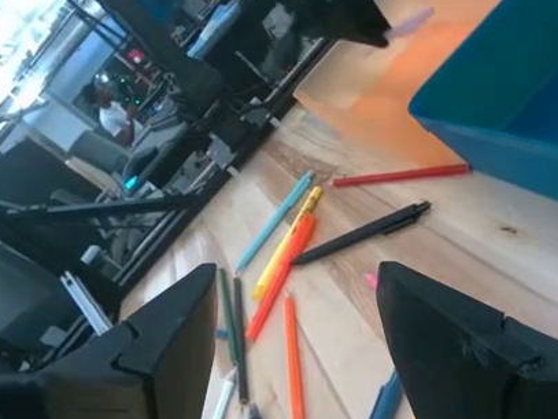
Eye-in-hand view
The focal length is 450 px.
Sweeping your gaze down the frame from its upper edge, which would you notice first, the orange pencil at (295, 372) or the red pencil at (447, 171)?

The red pencil

Would telling the robot to swing its gripper rightward in the camera frame send it away from it or toward it, with respect to the red pencil at (447, 171)?

Toward it

Trimming the image upward from its lower edge, which of the red pencil at (447, 171) or the orange pencil at (295, 372) is the first to be trimmed off?

The orange pencil

Reading the image from left to right, which do you come to first, the orange pencil at (295, 372) or the red pencil at (447, 171)?

The orange pencil

